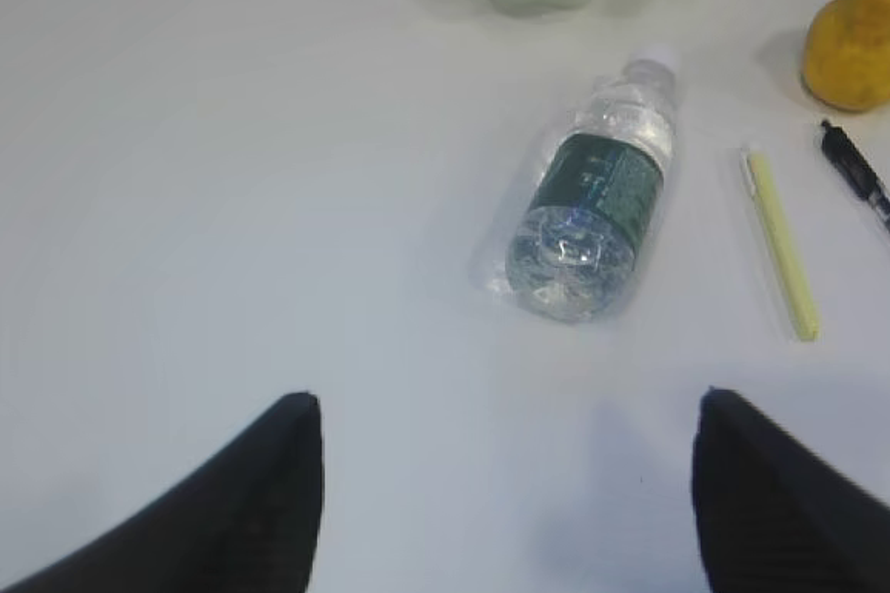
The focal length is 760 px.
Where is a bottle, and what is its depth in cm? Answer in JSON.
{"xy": [573, 254], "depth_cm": 35.1}
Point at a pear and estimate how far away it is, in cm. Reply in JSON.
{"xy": [867, 48], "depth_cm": 43.7}
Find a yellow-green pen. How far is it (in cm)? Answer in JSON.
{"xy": [758, 171], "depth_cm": 43.5}
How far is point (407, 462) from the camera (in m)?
0.348
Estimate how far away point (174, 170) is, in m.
0.444
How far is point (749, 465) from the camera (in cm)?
9.6
